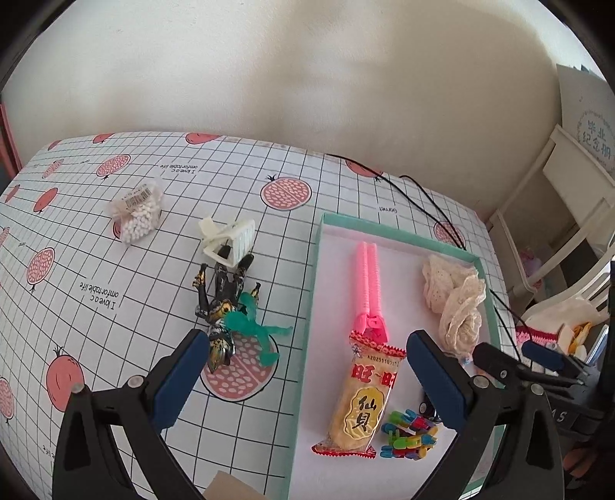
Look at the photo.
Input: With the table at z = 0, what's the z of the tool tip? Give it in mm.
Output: 75
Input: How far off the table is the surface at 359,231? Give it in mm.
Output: 16
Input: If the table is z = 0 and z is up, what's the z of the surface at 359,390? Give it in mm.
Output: 35
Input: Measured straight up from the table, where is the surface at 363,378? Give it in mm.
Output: 37
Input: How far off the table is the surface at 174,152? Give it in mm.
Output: 0
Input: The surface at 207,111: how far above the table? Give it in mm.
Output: 20
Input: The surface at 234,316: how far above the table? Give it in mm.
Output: 31
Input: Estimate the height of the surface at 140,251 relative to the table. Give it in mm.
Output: 0
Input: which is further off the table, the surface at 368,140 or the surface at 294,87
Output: surface at 294,87
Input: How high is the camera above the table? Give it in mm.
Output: 202
